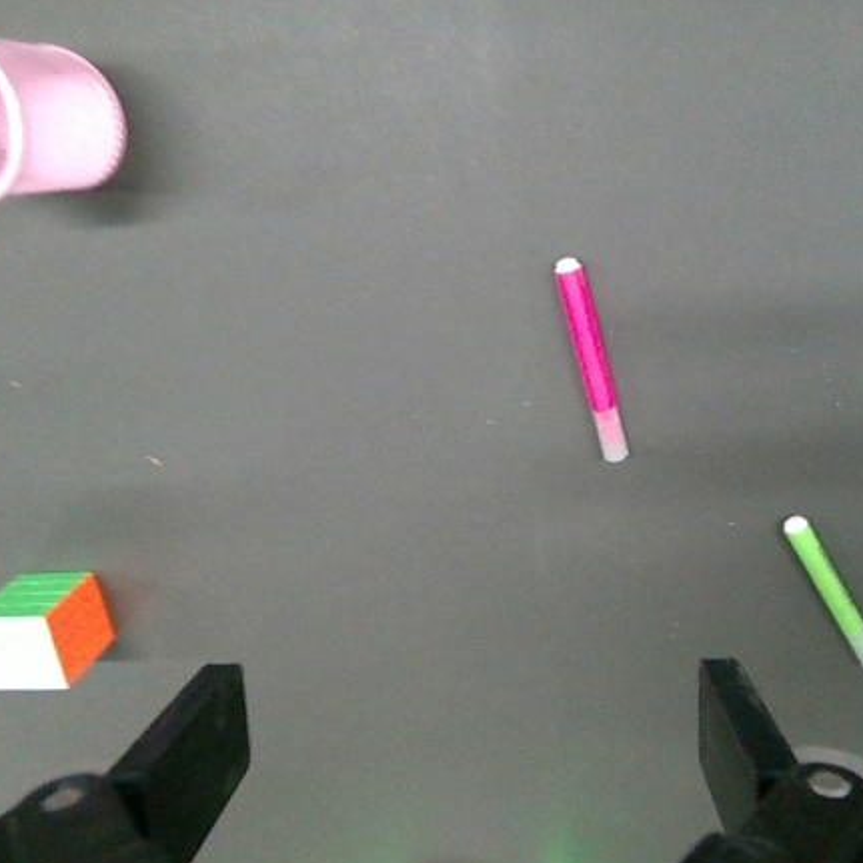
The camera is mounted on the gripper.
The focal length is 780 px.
I need to line up with the pink marker. How far sideways? Use cm. No need to be exact. Format: JSON Count right as positive.
Answer:
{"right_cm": 4}
In camera terms, does the TCP go up or down to point at the pink marker? Format: JSON
Answer:
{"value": "up"}
How far ahead of the fingertips is the pink marker, measured along the gripper's pointing direction? Use cm. No need to be exact. Format: JSON
Answer:
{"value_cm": 31}
